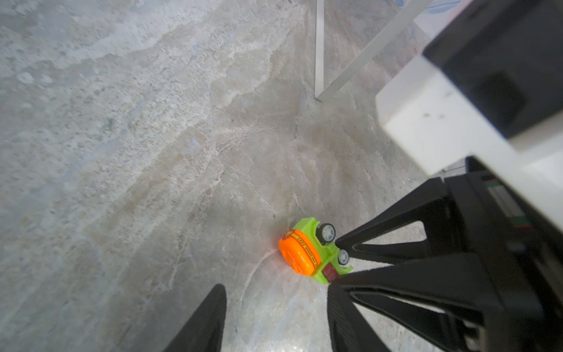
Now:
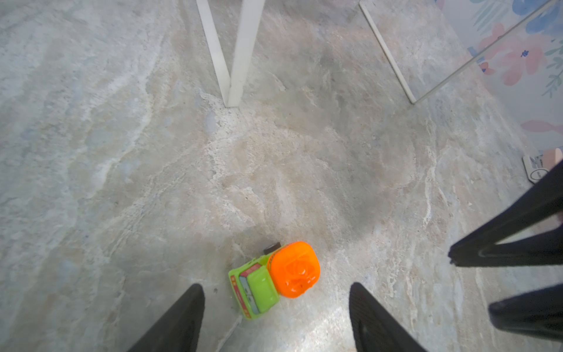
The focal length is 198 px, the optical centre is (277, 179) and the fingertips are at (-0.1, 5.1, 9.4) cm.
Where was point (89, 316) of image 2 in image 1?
[196, 182]
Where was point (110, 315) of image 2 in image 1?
[208, 189]
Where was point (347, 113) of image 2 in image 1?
[394, 150]
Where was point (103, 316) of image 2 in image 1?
[204, 187]
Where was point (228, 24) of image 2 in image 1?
[332, 44]
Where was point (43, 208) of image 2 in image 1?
[191, 98]
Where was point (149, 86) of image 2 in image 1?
[272, 57]
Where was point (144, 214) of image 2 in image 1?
[246, 138]
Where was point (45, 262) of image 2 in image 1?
[183, 131]
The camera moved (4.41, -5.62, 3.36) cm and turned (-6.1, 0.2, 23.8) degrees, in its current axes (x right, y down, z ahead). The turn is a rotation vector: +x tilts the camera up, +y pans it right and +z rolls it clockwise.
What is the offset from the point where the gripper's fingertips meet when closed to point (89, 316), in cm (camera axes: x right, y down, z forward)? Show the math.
Match in image 1: (196, 182)
Lens distortion: small
With the camera's turn undone = (196, 182) rotated by (6.1, -0.2, -23.8) degrees = (199, 194)
Shift in y = 194 - 316 = -122 px
Pixels from centre = 194 - 179 = 15 px
Depth = (focal length * move down - pixels from centre * move ahead) / shift = (198 * (-5.62) - 15 * 3.36) / (-122) = (-1112.76 - 50.4) / (-122) = -1163.16 / (-122) = 9.5 cm
Right of the camera ≈ -9.1 cm
Down from the camera ≈ 6.2 cm
Offset = (right, down, depth) - fingertips = (-9.1, 6.2, 9.5) - (-0.1, 5.1, 9.4) = (-9.0, 1.1, 0.1) cm
Between the fingers? no
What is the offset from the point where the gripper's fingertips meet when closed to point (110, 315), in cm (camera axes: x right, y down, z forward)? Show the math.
Match in image 1: (208, 189)
Lens distortion: small
With the camera's turn undone = (208, 189) rotated by (6.1, -0.2, -23.8) degrees = (213, 195)
Shift in y = 195 - 315 = -120 px
Pixels from centre = 195 - 179 = 16 px
Depth = (focal length * move down - pixels from centre * move ahead) / shift = (198 * (-5.62) - 16 * 3.36) / (-120) = (-1112.76 - 53.76) / (-120) = -1166.52 / (-120) = 9.7 cm
Right of the camera ≈ -8.2 cm
Down from the camera ≈ 6.2 cm
Offset = (right, down, depth) - fingertips = (-8.2, 6.2, 9.7) - (-0.1, 5.1, 9.4) = (-8.1, 1.1, 0.3) cm
Between the fingers? no
